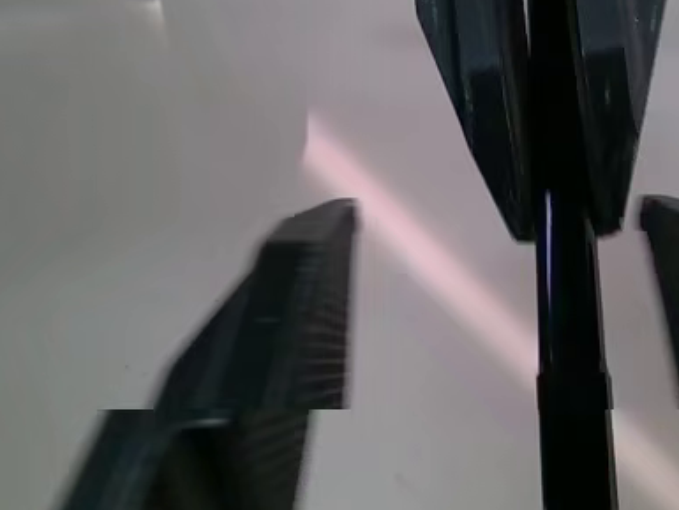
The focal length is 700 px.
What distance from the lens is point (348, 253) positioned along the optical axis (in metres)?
0.103

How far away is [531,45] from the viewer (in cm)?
10.2

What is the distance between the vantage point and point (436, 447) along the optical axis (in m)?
0.190

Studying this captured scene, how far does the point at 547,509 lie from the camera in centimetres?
9.6

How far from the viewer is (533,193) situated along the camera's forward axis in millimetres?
101

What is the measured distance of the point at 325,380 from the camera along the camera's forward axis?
85 millimetres

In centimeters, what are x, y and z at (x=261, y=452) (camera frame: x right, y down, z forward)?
(-0.7, 1.9, 7.0)

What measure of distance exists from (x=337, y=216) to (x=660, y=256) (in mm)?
45

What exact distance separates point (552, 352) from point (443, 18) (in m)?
0.049

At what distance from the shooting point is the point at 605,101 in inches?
3.75

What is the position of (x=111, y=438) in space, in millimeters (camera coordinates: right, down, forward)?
(-20, 16, 67)

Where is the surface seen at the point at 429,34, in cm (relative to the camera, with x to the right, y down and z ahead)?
(1.3, -3.1, 9.6)

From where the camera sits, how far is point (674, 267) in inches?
3.44

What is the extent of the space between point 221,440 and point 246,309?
1.6 centimetres

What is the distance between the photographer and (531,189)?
0.101 meters
